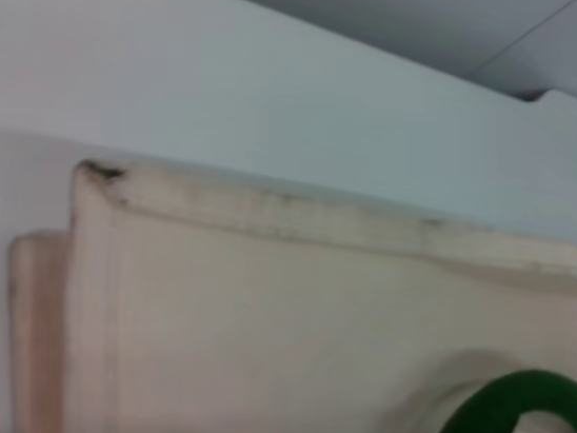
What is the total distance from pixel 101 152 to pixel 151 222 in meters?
0.03

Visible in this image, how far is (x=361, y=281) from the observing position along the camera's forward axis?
27.3 centimetres

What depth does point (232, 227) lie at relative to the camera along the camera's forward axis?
0.24 metres

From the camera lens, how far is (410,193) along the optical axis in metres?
0.32

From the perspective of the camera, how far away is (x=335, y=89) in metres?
0.32

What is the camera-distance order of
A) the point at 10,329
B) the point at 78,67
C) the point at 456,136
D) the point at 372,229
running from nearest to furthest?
the point at 10,329 < the point at 78,67 < the point at 372,229 < the point at 456,136

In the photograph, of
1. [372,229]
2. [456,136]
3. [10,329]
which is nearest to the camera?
[10,329]

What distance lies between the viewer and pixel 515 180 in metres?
0.39

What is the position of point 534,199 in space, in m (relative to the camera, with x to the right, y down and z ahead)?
(0.149, -0.010, 0.390)

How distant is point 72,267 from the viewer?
19.5 centimetres

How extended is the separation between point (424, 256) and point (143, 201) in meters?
0.14

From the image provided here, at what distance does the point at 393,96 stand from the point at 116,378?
0.717ft

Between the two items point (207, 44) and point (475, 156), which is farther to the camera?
point (475, 156)

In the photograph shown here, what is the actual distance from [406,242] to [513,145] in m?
0.15

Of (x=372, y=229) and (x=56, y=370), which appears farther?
(x=372, y=229)

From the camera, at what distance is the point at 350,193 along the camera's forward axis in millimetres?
289

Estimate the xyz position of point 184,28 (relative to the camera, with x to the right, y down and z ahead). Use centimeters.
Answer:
(-4.3, -7.8, 27.1)

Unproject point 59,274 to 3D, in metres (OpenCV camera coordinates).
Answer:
(-0.068, 0.017, 0.192)

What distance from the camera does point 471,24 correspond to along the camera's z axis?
388 mm

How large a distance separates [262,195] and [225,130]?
31mm

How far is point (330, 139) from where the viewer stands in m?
0.30

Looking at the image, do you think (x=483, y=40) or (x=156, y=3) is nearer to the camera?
(x=156, y=3)

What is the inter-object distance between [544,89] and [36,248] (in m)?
0.40
